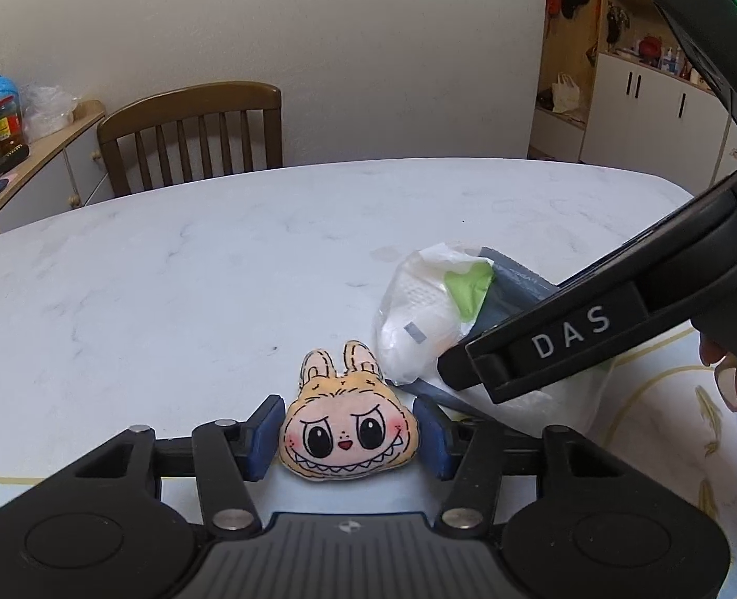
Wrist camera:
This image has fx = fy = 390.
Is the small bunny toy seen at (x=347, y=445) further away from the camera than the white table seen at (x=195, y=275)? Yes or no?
no
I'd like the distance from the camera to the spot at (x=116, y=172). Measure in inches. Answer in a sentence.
The estimated depth of the spot at (x=116, y=172) from the camera is 29.7 in.
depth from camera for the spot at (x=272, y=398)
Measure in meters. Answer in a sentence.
The estimated depth of the spot at (x=272, y=398) from the camera is 0.142 m.
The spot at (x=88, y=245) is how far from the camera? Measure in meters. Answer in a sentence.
Seen from the camera, the spot at (x=88, y=245) lies at a depth of 0.270 m.
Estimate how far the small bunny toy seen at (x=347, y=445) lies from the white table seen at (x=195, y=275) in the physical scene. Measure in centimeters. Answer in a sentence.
The distance separating the white table seen at (x=195, y=275) and the small bunny toy seen at (x=347, y=445) is roughly 16.7 cm.
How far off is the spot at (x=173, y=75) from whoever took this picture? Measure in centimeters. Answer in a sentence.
The spot at (x=173, y=75) has a depth from the camera of 74.6 cm.
